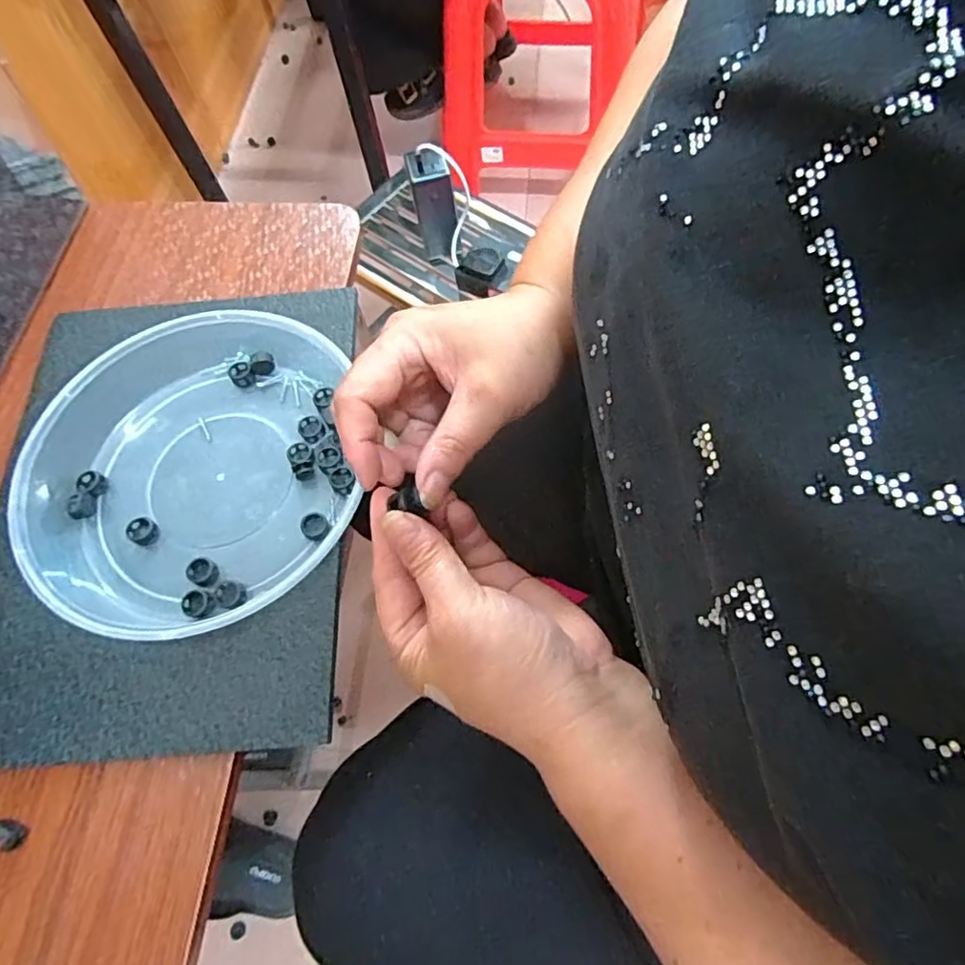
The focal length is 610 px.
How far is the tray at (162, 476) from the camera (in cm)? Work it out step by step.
Endpoints: (8, 491), (362, 491)
Real size ≈ 23.9 cm
Size in pixels = 362 − 8 = 354 px
Distance from the camera = focal length × real size / size in pixels = 610 × 23.9 / 354 = 41.2 cm
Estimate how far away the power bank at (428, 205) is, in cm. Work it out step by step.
Endpoints: (422, 147), (448, 262)
Real size ≈ 13.7 cm
Size in pixels = √((448 − 422)² + (262 − 147)²) = 118 px
Distance from the camera = focal length × real size / size in pixels = 610 × 13.7 / 118 = 70.8 cm
